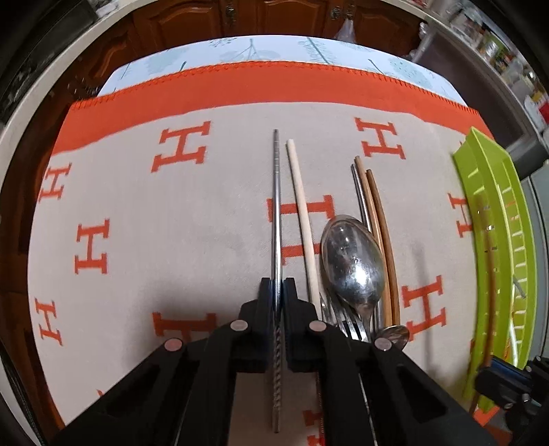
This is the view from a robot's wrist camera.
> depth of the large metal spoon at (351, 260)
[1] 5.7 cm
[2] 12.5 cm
[2] 12.5 cm
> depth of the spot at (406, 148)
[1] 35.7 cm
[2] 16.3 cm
[2] 16.3 cm
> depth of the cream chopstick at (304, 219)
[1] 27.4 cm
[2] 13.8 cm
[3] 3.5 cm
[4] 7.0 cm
[2] 13.8 cm
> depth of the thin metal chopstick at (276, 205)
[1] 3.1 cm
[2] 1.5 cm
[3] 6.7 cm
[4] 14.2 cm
[4] 14.2 cm
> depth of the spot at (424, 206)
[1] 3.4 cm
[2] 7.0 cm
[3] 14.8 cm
[3] 14.8 cm
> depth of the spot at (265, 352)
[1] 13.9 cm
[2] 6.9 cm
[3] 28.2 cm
[2] 6.9 cm
